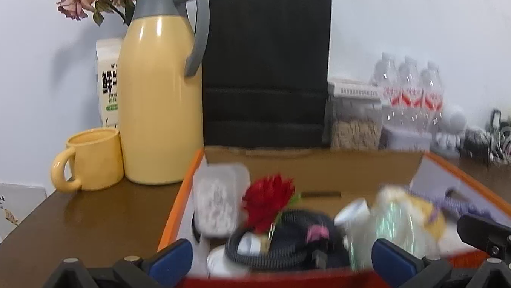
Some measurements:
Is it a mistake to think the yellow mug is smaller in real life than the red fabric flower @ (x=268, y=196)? Yes.
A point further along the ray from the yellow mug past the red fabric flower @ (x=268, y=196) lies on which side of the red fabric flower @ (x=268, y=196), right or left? Right.
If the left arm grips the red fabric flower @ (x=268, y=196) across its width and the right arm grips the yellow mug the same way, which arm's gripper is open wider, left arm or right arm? Right arm.
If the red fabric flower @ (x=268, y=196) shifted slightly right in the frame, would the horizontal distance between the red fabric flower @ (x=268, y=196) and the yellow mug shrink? No.
